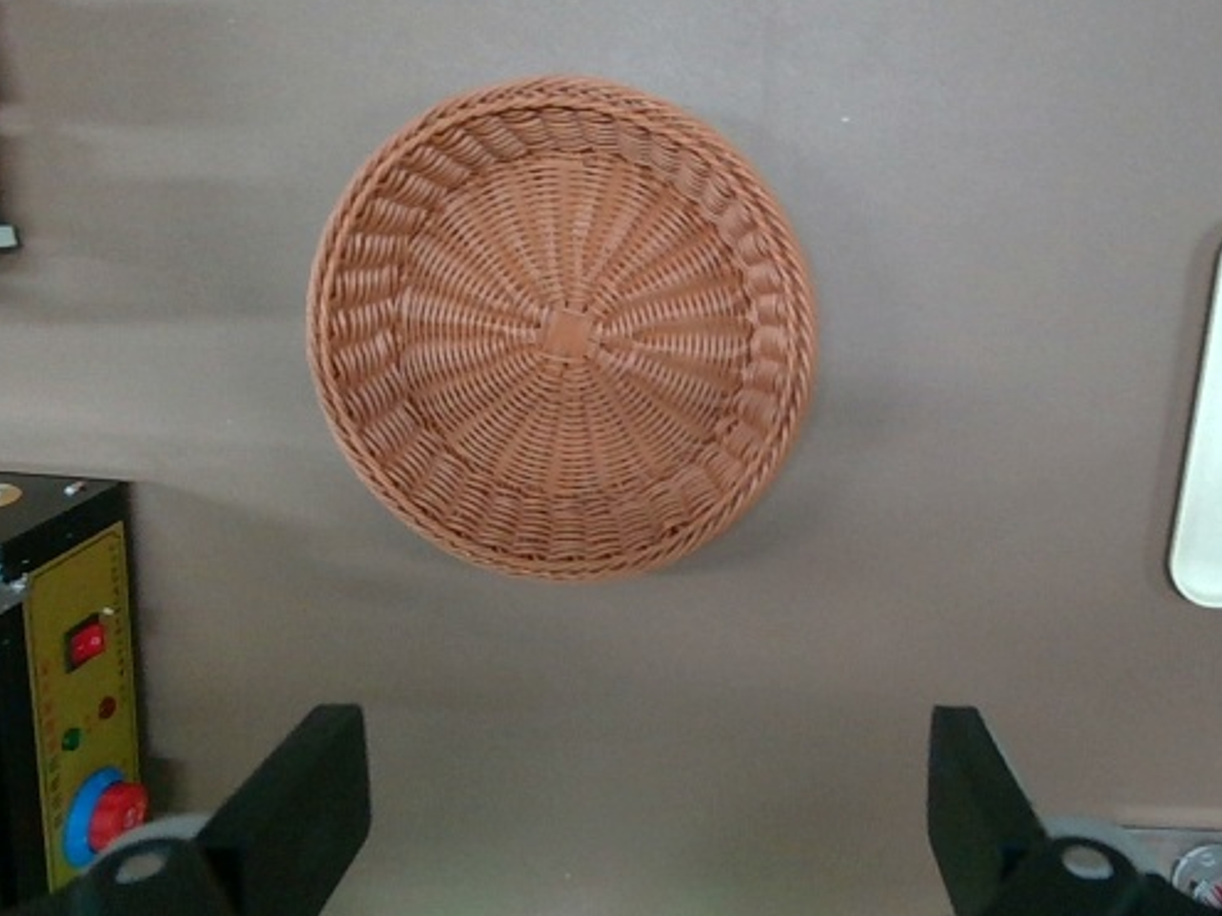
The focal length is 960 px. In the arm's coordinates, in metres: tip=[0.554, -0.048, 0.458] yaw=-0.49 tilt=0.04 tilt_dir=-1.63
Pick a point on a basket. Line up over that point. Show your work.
Basket: pixel (564, 302)
Spot straight below the gripper: (692, 358)
Gap right in the picture ≈ -0.078 m
Gap up in the picture ≈ 0.036 m
Picture right, in the arm's axes = (cos(yaw), sin(yaw)) = (cos(-0.49), sin(-0.49)) = (0.882, -0.471)
Picture up, in the arm's axes = (-sin(yaw), cos(yaw)) = (0.471, 0.882)
Move = gap right * picture right + gap up * picture up = -0.078 * (0.882, -0.471) + 0.036 * (0.471, 0.882) = (-0.052, 0.068) m
Goal = tip + move = (0.554, -0.048) + (-0.052, 0.068) = (0.502, 0.020) m
Distance to move = sqrt((-0.052)^2 + 0.068^2) = 0.086 m
Already lined up (within 0.02 m)? 0.086 >= 0.02, so no
